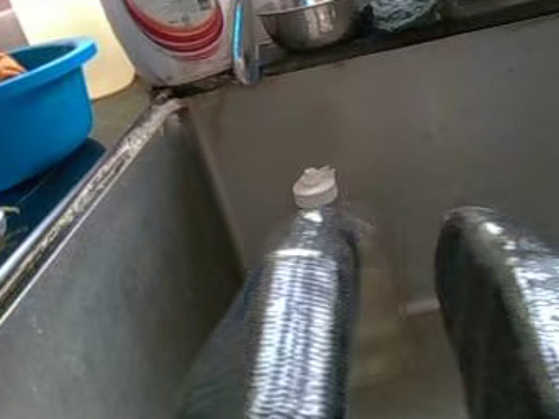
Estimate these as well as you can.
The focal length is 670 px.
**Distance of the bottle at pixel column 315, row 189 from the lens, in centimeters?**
42.3 cm

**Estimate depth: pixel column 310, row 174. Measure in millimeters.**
429 mm

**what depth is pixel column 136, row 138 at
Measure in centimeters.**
40.1 cm

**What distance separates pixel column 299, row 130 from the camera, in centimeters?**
48.3 cm

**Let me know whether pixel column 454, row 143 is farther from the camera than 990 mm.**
no

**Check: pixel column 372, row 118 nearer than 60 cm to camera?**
yes

